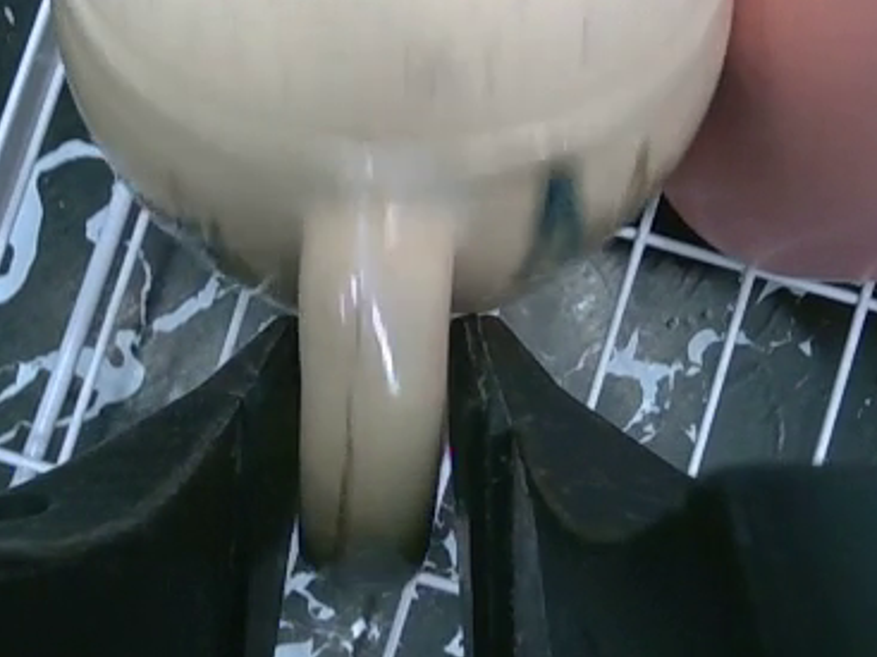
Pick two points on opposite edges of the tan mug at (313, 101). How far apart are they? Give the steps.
True span ≈ 8.3 cm
Opposite edges: (77, 101), (706, 101)
Apparent span = 706 − 77 = 629 px
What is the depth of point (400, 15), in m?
0.100
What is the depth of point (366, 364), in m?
0.107
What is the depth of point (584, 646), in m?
0.056
